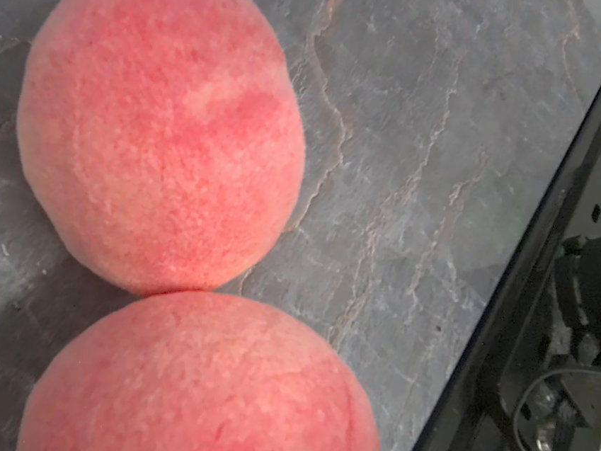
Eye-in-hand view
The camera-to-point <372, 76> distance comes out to two hundred forty-eight millimetres.
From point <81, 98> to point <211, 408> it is sixty-three millimetres.
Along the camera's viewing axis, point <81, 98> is ninety-two millimetres out.
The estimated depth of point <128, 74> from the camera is ninety-two millimetres.
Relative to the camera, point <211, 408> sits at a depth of eighty-three millimetres.
